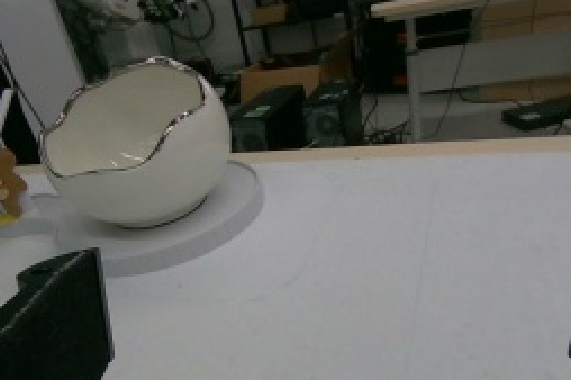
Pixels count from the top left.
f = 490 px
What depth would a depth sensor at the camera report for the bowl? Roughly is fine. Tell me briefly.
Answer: Maybe 40 cm.
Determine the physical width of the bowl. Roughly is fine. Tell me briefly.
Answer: Around 13 cm, I'd say.
